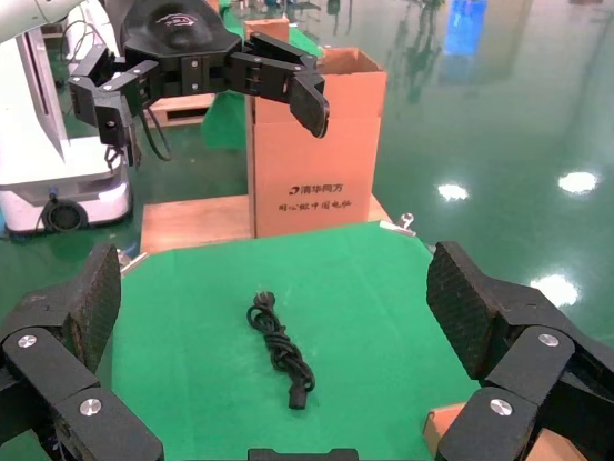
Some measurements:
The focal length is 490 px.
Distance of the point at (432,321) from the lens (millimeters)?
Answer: around 804 millimeters
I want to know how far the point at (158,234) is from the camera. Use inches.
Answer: around 86.3 inches
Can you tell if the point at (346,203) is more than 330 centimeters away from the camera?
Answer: no
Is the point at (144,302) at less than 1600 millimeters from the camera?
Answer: yes
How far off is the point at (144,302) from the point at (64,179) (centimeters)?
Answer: around 158.2 centimeters
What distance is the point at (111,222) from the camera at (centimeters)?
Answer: around 233.3 centimeters
